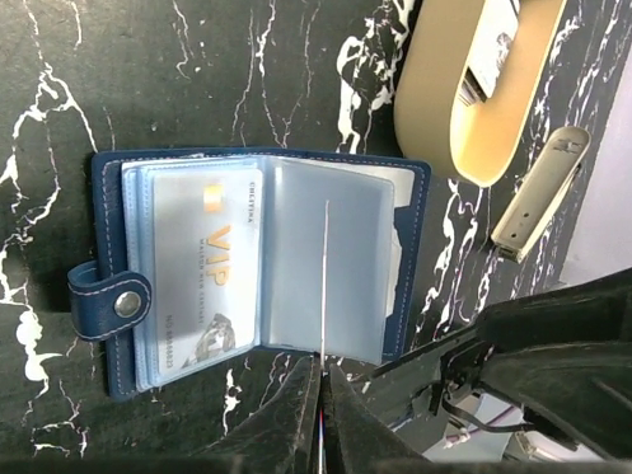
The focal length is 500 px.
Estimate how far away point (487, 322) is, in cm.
20.3
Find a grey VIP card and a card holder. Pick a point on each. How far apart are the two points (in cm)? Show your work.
Grey VIP card: at (206, 216), depth ≈ 20.4 cm
Card holder: at (204, 275), depth ≈ 21.3 cm
Gap across the image ≈ 2.4 cm
Depth gap = 21.3 - 20.4 = 0.9 cm
Distance = sqrt(gap across the image^2 + depth gap^2) = sqrt(2.4^2 + 0.9^2) = 2.6 cm
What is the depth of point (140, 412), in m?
0.23
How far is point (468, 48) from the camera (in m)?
0.25
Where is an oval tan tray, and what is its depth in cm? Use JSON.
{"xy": [467, 141], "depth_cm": 34.8}
